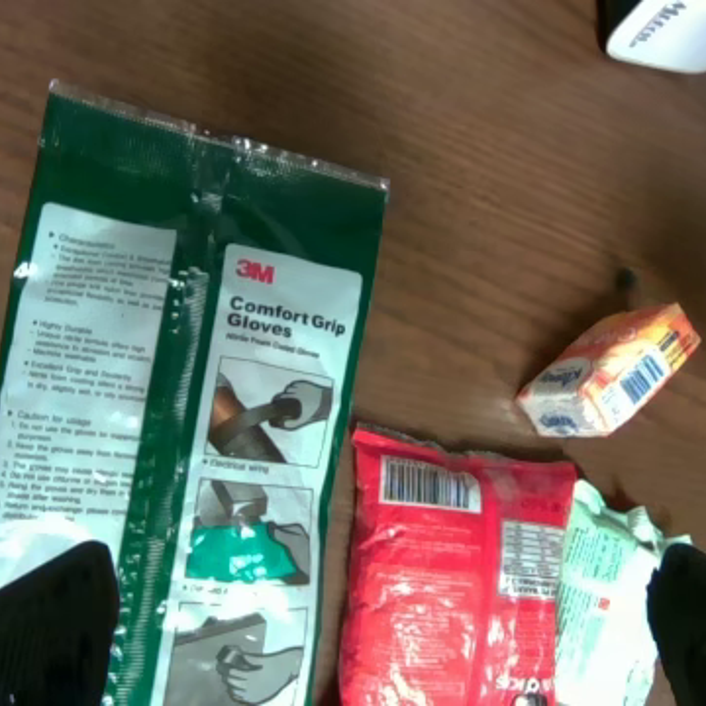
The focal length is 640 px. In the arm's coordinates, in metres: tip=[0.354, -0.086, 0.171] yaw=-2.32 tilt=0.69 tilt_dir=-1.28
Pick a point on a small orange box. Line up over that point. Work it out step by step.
Small orange box: pixel (612, 369)
Spot straight below the gripper: (209, 490)
Offset right in the picture ≈ 0.163 m
Offset up in the picture ≈ 0.051 m
Picture right, in the arm's axes = (cos(yaw), sin(yaw)) = (cos(-2.32), sin(-2.32)) = (-0.681, -0.732)
Picture up, in the arm's axes = (-sin(yaw), cos(yaw)) = (0.732, -0.681)
Move = offset right × picture right + offset up × picture up = 0.163 × (-0.681, -0.732) + 0.051 × (0.732, -0.681) = (-0.074, -0.154) m
Goal = tip + move = (0.354, -0.086) + (-0.074, -0.154) = (0.280, -0.240) m
Length of the move = √((-0.074)² + (-0.154)²) = 0.171 m
Lined up before the move (within 0.02 m)? 0.171 ≥ 0.02, so no
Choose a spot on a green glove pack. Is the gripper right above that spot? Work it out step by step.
Green glove pack: pixel (193, 273)
Spot straight below the gripper: (209, 490)
Offset right in the picture ≈ -0.010 m
Offset up in the picture ≈ 0.085 m
Picture right, in the arm's axes = (cos(yaw), sin(yaw)) = (cos(-2.32), sin(-2.32)) = (-0.681, -0.732)
Picture up, in the arm's axes = (-sin(yaw), cos(yaw)) = (0.732, -0.681)
Move = offset right × picture right + offset up × picture up = -0.010 × (-0.681, -0.732) + 0.085 × (0.732, -0.681) = (0.069, -0.051) m
Goal = tip + move = (0.354, -0.086) + (0.069, -0.051) = (0.423, -0.137) m
Length of the move = √(0.069² + (-0.051)²) = 0.086 m
Lined up (within 0.02 m)? 0.086 ≥ 0.02, so no
